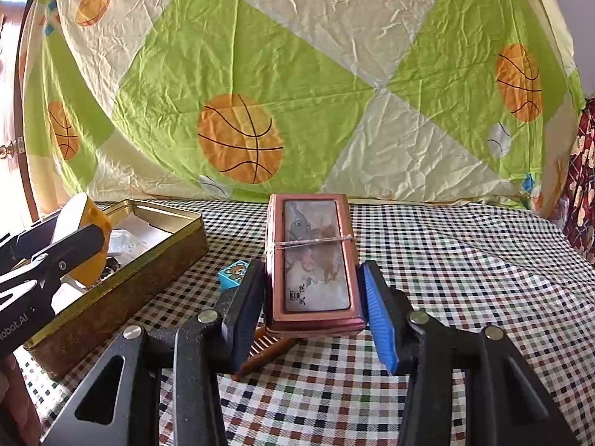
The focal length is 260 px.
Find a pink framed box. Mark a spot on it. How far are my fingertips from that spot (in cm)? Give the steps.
Where the fingertips would meet: at (313, 271), depth ≈ 12.9 cm
Pink framed box: at (314, 296), depth ≈ 10.2 cm
Forward = object depth − fingertip depth = 10.2 − 12.9 = -2.7 cm
Right of the fingertips ≈ 0.0 cm
Down from the fingertips ≈ 0.3 cm
Straight-line distance = √(forward² + right² + down²) = √((-2.7)² + 0.0² + 0.3²) = 2.7 cm
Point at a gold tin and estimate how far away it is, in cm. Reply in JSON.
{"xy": [127, 291], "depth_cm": 19.5}
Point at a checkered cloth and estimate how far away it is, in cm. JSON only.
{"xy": [477, 266], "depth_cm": 27.6}
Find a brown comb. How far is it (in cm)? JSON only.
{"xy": [266, 346], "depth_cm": 17.7}
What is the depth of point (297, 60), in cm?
37.8
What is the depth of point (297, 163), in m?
0.435
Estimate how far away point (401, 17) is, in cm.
34.3
